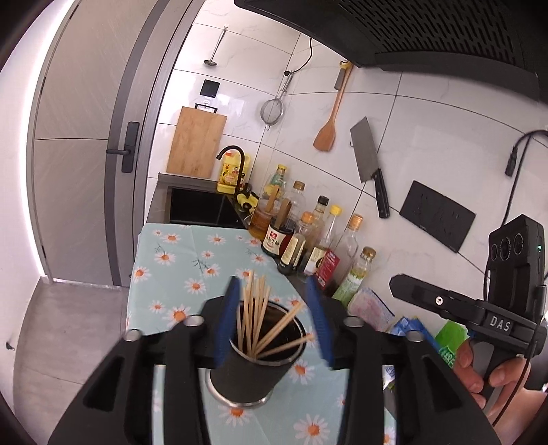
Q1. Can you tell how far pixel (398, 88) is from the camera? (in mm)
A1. I'd estimate 408 mm.

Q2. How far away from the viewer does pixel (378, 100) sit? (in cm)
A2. The camera is 47.2 cm from pixel (378, 100).

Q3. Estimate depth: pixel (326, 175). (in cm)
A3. I'd estimate 66.5 cm.

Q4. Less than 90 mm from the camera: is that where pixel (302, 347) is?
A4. no

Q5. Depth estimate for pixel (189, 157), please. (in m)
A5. Looks like 1.010 m.

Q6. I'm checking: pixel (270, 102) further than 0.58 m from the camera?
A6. yes

